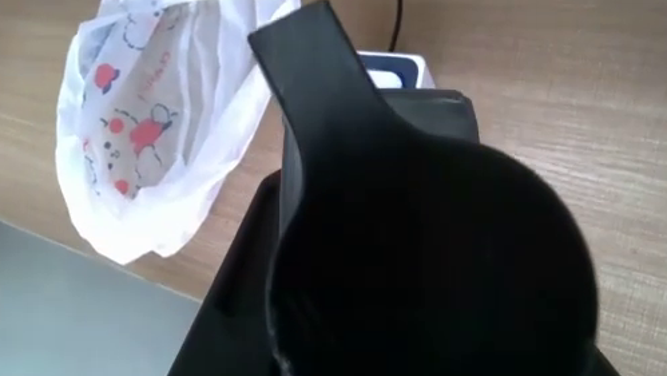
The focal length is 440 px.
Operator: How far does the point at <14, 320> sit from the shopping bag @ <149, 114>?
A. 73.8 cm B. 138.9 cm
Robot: B
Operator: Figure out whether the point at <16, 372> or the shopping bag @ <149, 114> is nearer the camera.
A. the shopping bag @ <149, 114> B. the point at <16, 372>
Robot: A
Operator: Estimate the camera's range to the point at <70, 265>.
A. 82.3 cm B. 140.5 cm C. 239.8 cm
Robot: B
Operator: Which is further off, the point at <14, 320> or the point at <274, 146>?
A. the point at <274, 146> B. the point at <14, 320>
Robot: B
